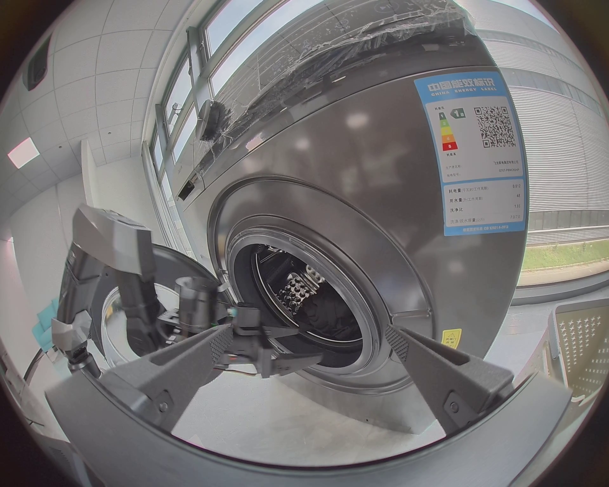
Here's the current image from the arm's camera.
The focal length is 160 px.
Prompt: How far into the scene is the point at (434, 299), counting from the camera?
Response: ~118 millimetres

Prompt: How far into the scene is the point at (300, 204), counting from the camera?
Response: ~164 millimetres

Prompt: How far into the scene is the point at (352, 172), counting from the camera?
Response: ~118 millimetres

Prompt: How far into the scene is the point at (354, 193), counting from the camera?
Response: ~125 millimetres

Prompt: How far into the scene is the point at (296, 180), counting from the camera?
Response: ~151 millimetres

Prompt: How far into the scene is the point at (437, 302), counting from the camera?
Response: ~116 millimetres

